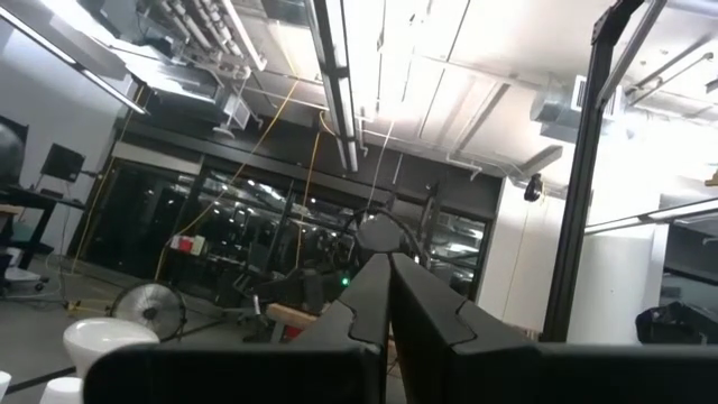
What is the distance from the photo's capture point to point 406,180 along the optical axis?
4833 millimetres

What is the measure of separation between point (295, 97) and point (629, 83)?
10.786 ft

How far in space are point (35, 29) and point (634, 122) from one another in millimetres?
5430

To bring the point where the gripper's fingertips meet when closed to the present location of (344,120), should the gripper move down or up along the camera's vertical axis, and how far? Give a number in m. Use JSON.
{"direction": "up", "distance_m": 0.730}

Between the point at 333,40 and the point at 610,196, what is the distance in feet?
10.63

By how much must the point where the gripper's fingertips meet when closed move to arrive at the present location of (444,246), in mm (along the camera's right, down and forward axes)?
(1084, 515, 4651)

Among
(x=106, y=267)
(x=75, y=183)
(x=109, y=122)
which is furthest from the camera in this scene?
(x=109, y=122)

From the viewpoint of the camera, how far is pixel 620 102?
282.6 cm

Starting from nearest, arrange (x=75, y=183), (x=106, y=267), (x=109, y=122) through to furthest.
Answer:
(x=75, y=183), (x=106, y=267), (x=109, y=122)

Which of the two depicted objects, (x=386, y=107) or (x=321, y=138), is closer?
(x=386, y=107)

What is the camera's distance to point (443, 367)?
0.06m

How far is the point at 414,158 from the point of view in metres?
4.91

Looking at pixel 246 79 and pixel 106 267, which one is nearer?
pixel 246 79

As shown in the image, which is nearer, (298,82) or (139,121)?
(298,82)

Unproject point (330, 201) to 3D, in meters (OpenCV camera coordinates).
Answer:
(-0.399, -0.053, 4.731)

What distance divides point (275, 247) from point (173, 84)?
228.8 centimetres

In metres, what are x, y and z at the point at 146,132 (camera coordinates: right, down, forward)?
(-2.923, -0.987, 4.912)

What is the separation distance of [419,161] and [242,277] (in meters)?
2.67

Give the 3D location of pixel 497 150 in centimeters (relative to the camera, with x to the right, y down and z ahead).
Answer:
(162.6, -65.0, 432.5)

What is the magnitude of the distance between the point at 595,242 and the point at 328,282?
411.5 centimetres

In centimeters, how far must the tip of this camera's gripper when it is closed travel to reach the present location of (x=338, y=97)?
270.0

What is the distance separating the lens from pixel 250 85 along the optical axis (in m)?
4.37

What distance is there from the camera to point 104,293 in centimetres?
394.4

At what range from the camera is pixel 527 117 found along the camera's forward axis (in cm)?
354.8

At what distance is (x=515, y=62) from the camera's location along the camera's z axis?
278.5 centimetres

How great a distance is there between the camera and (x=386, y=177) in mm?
4831

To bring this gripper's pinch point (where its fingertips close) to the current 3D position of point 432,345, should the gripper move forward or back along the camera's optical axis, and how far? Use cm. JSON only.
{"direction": "back", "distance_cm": 4.4}
